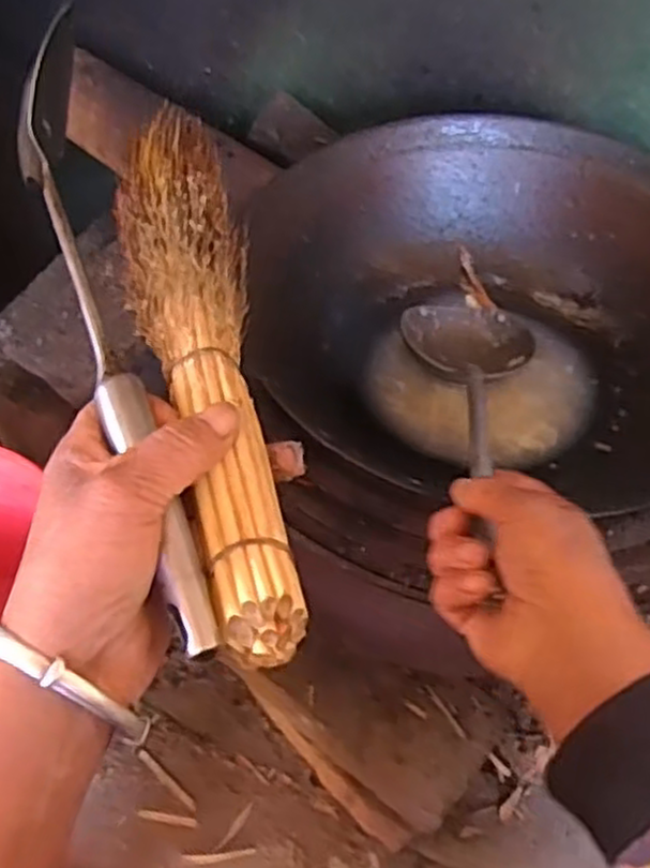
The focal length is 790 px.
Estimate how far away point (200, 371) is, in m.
0.338
